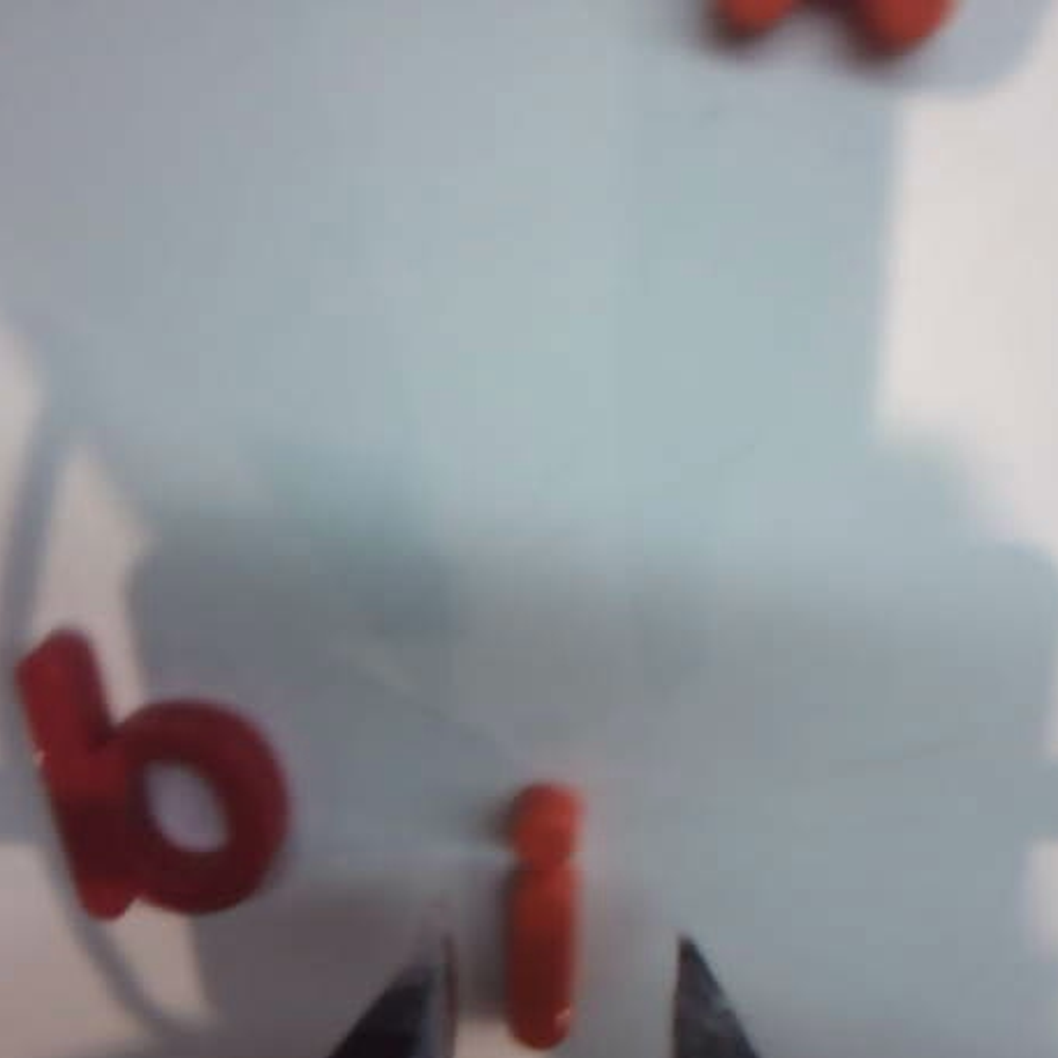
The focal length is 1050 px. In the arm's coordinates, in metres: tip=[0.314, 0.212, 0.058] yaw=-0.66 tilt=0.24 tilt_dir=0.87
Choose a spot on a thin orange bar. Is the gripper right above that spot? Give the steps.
Thin orange bar: at (545, 915)
Spot straight below the gripper: (578, 822)
Offset right in the picture ≈ -0.004 m
Offset up in the picture ≈ -0.011 m
Picture right, in the arm's axes = (cos(yaw), sin(yaw)) = (cos(-0.66), sin(-0.66)) = (0.790, -0.613)
Picture up, in the arm's axes = (-sin(yaw), cos(yaw)) = (0.613, 0.790)
Move = offset right · picture right + offset up · picture up = -0.004 · (0.790, -0.613) + (-0.011) · (0.613, 0.790) = (-0.010, -0.006) m
Target = tip + move = (0.314, 0.212) + (-0.010, -0.006) = (0.304, 0.206) m
Distance to move = √((-0.010)² + (-0.006)²) = 0.012 m
Lined up (within 0.02 m)? 0.012 < 0.02, so yes
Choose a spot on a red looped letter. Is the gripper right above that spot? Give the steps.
Red looped letter: at (147, 799)
Spot straight below the gripper: (578, 822)
Offset right in the picture ≈ -0.047 m
Offset up in the picture ≈ 0.002 m
Picture right, in the arm's axes = (cos(yaw), sin(yaw)) = (cos(-0.66), sin(-0.66)) = (0.790, -0.613)
Picture up, in the arm's axes = (-sin(yaw), cos(yaw)) = (0.613, 0.790)
Move = offset right · picture right + offset up · picture up = -0.047 · (0.790, -0.613) + 0.002 · (0.613, 0.790) = (-0.036, 0.030) m
Target = tip + move = (0.314, 0.212) + (-0.036, 0.030) = (0.278, 0.242) m
Distance to move = √((-0.036)² + 0.030²) = 0.047 m
Lined up (within 0.02 m)? 0.047 ≥ 0.02, so no
